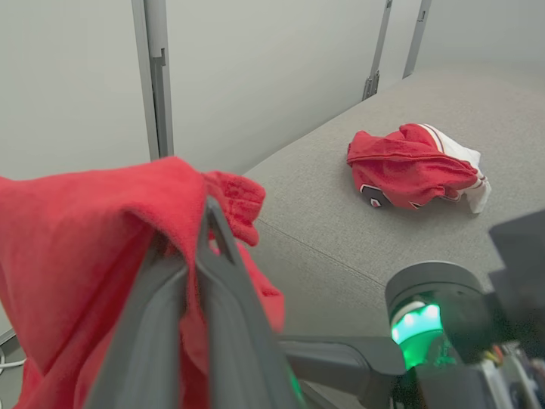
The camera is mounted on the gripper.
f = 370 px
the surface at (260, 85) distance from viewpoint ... 99.3 cm
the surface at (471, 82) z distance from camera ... 102.9 cm
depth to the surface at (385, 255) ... 47.9 cm
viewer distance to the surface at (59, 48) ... 51.0 cm
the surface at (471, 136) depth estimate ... 71.7 cm
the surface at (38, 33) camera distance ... 47.5 cm
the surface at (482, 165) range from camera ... 63.2 cm
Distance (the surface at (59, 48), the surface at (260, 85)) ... 57.1 cm
